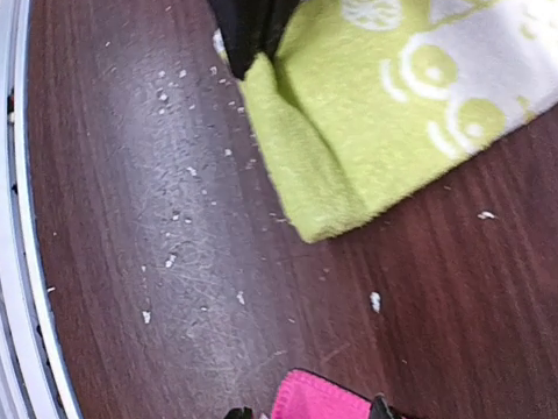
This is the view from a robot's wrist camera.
1. Work out how far the spot at pixel (99, 225) is from the camera's viewpoint. Use cm.
20.5 centimeters
2. Next, the distance between the spot at pixel (127, 48) and the spot at pixel (102, 130). Use cm.
5.4 centimeters
3. How much distance separates the camera from the spot at pixel (143, 78)? Use cm.
21.2 centimeters
4. ok so the spot at pixel (283, 389) and the spot at pixel (127, 48), which one is further away from the camera in this shot
the spot at pixel (127, 48)
5. Can you tell how far the spot at pixel (133, 286) is from the camera? Use cm.
19.8 centimeters
6. What depth would a depth sensor at the camera report for the spot at pixel (336, 41)? Use cm.
18.3 centimeters
